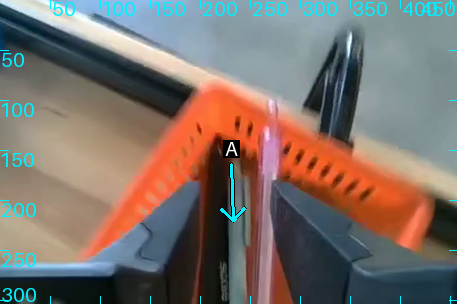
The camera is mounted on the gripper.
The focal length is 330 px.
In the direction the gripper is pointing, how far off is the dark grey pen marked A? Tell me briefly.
Around 57 mm to go.
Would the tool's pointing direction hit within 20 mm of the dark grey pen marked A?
no
